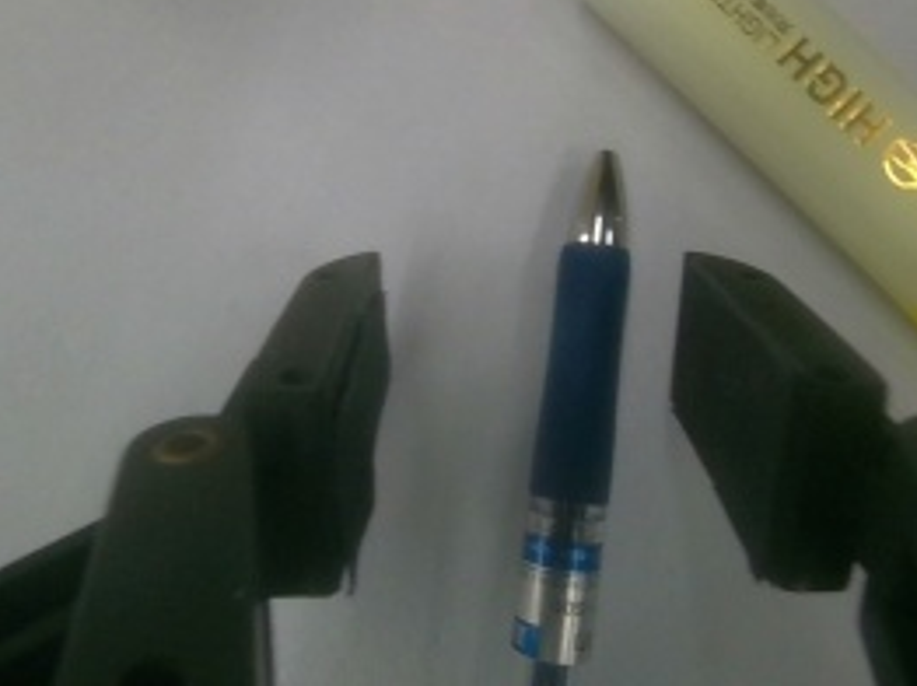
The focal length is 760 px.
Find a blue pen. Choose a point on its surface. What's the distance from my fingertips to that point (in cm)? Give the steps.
Where the fingertips would meet: pixel (523, 316), depth ≈ 11.4 cm
Blue pen: pixel (568, 460), depth ≈ 11.0 cm
Ahead = object depth − fingertip depth = 11.0 − 11.4 = -0.4 cm
Right of the fingertips ≈ 0.6 cm
Down from the fingertips ≈ 2.1 cm
Straight-line distance = √(ahead² + right² + down²) = √((-0.4)² + 0.6² + 2.1²) = 2.2 cm
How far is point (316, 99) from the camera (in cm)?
13.1
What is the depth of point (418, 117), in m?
0.131
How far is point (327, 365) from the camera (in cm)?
7.4
